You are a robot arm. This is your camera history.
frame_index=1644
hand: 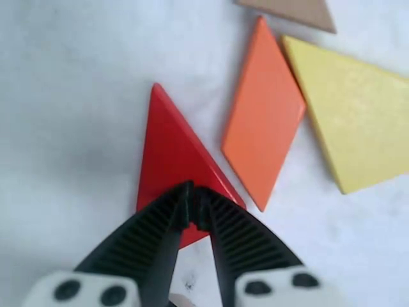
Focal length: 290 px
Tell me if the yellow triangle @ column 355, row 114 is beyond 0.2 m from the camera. Nope.
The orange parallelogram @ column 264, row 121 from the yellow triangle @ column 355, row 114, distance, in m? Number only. 0.031
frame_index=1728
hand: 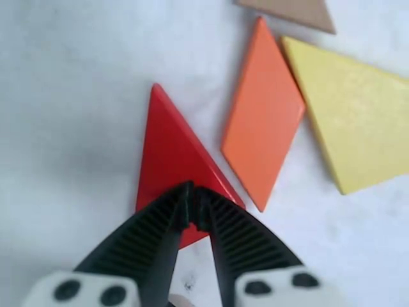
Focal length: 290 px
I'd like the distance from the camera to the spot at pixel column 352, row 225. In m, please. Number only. 0.131
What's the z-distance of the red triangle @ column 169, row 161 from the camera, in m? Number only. 0.119
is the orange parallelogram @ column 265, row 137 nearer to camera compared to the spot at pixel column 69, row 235 Yep.
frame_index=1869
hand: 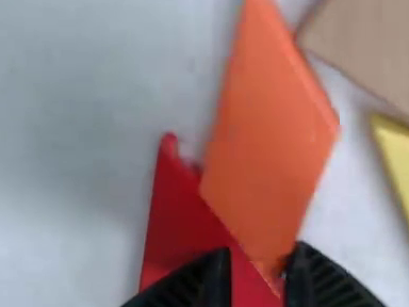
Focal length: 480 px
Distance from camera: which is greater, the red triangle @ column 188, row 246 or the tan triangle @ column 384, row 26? red triangle
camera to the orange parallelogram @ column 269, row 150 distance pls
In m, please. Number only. 0.106
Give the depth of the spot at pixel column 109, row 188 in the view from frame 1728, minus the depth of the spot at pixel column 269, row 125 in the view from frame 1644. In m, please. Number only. 0.022
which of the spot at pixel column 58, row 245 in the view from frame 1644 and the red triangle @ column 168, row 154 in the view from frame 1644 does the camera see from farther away spot at pixel column 58, row 245 in the view from frame 1644
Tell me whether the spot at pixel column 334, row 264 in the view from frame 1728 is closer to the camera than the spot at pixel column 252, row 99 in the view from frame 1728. Nope.
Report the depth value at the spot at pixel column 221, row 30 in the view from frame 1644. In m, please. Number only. 0.097
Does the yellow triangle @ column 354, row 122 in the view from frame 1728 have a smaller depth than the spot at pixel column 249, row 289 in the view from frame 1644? Nope.
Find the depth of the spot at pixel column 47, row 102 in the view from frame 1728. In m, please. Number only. 0.112
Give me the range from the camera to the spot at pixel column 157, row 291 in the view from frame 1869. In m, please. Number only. 0.107
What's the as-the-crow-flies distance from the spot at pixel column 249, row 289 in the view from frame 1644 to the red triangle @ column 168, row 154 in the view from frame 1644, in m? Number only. 0.062
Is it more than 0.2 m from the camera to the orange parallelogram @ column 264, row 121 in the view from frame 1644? Nope.
